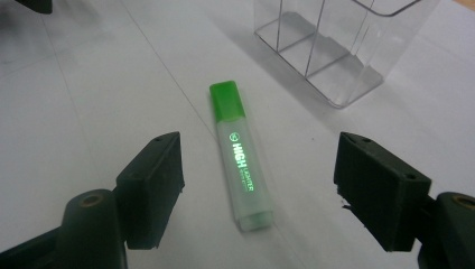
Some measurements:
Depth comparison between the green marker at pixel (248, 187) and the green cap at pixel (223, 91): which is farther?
The green cap
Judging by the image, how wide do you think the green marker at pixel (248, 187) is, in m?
0.023 meters
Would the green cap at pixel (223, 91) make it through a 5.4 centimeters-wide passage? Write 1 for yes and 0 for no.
1
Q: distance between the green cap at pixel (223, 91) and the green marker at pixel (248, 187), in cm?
8.7 centimeters
